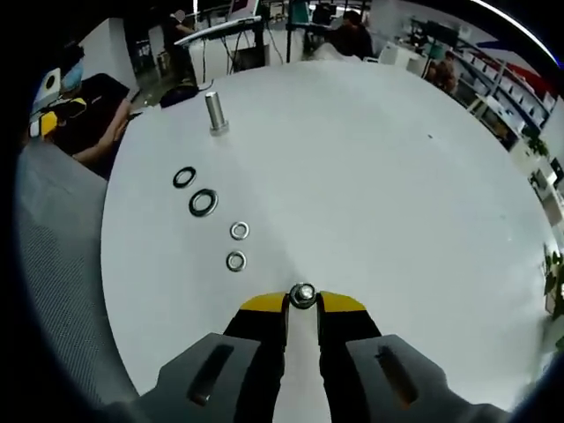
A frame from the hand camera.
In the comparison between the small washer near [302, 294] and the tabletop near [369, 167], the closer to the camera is the small washer.
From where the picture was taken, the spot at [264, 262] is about 16.3 centimetres away.
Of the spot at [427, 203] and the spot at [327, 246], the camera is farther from the spot at [427, 203].
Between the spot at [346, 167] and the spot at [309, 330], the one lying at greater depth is the spot at [346, 167].
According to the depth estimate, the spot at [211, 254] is 16.4 centimetres from the camera.
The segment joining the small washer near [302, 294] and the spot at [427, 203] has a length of 20.2 centimetres.
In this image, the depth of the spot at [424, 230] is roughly 18.0 centimetres.
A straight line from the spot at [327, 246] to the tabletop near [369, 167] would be 12.5 centimetres long.
